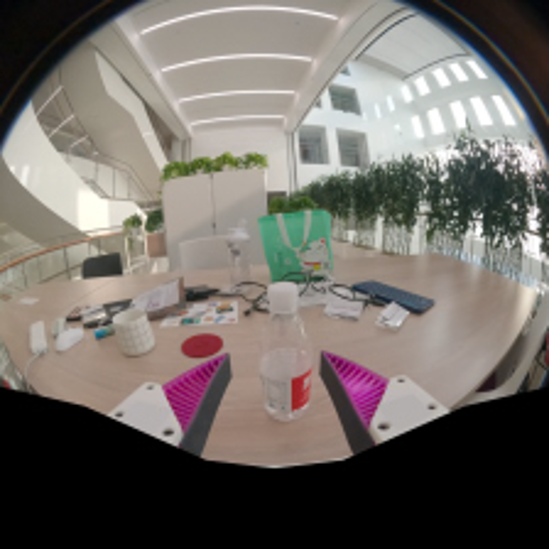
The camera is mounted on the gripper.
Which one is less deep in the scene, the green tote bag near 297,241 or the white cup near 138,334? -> the white cup
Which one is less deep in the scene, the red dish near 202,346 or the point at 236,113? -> the red dish near 202,346
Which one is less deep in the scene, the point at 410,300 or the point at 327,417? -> the point at 327,417
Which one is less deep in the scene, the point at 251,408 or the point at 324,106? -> the point at 251,408
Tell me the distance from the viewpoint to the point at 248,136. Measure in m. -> 6.426 m
